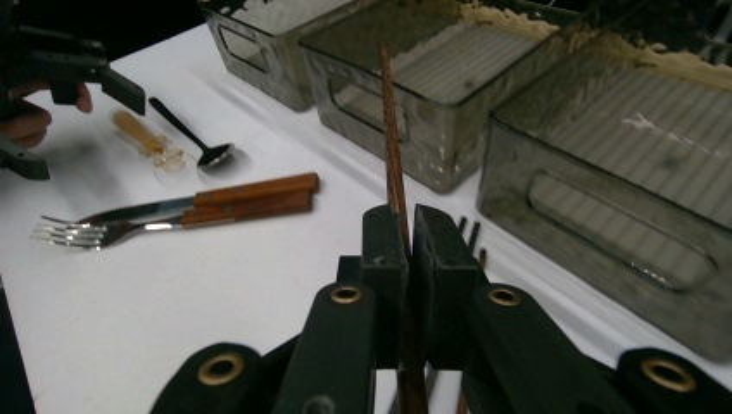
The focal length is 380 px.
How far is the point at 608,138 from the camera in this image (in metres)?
0.29

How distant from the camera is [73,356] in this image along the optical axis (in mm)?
224

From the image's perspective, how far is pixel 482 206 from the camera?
0.25m

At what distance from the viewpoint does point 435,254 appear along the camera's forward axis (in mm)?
76

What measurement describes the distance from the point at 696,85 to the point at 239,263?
39.7cm

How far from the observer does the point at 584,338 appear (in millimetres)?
194

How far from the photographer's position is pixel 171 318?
23.2 centimetres

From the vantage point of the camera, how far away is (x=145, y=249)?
0.27 metres

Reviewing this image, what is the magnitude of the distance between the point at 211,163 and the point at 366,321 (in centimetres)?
29.2

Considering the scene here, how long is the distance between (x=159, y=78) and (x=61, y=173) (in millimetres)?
166

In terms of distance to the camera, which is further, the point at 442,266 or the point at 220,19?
the point at 220,19

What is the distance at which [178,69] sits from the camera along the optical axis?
46.3 centimetres

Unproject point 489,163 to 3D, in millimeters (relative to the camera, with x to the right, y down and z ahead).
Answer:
(72, -26, 218)

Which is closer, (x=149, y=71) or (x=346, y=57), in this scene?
(x=346, y=57)

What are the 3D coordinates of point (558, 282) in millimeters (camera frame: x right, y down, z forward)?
(112, 44, 216)

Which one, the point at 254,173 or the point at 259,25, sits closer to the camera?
the point at 254,173

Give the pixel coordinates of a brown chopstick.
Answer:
(392, 137)

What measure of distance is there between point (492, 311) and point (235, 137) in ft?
1.09
